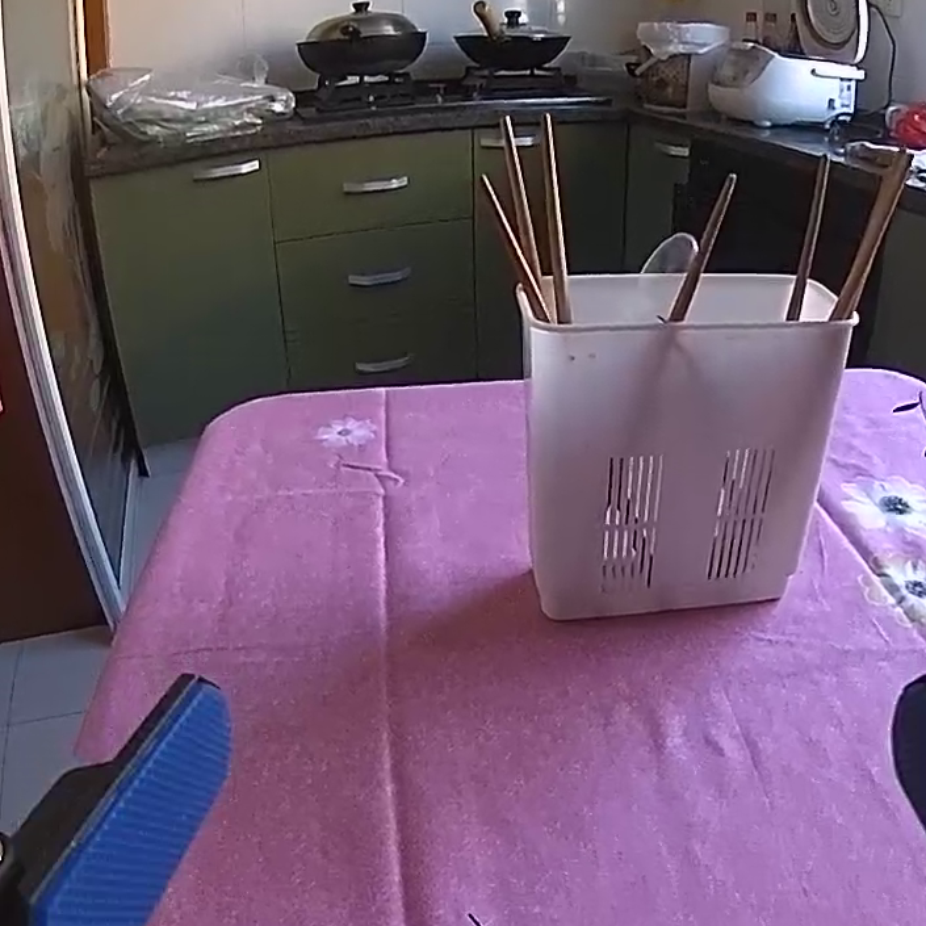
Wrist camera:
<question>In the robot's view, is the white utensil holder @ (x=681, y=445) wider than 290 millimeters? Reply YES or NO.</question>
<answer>NO</answer>
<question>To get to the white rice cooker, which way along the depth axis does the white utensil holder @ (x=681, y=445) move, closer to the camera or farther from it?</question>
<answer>farther</answer>
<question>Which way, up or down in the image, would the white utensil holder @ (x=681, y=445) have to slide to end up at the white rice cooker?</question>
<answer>up</answer>
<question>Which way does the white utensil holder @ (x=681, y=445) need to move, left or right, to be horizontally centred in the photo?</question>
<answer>left</answer>
